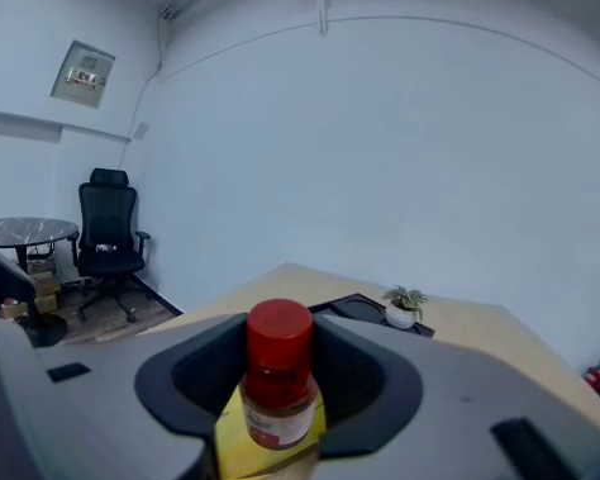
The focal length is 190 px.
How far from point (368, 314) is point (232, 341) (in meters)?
0.379

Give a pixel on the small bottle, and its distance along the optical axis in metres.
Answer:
[279,393], 0.095 metres

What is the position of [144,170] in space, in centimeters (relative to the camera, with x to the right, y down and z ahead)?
(-146.8, -63.8, 138.8)

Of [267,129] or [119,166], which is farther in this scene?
[119,166]

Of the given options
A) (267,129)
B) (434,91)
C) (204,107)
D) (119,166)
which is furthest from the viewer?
(119,166)

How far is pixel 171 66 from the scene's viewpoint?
118.2 cm

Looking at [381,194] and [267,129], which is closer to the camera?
[381,194]

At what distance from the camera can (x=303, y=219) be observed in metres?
0.921

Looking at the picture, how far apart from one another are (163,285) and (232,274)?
2.750ft

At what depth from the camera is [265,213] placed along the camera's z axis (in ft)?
3.237

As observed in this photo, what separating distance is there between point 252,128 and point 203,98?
60.1 cm

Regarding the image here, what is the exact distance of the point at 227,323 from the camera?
8.8 centimetres

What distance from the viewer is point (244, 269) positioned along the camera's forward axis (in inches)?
42.16

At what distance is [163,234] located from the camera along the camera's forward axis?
4.367 ft

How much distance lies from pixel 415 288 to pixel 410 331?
20.49 inches

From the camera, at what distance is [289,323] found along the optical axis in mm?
95

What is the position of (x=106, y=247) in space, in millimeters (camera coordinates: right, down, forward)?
(-1683, 117, 1201)

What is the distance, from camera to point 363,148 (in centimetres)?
78.8
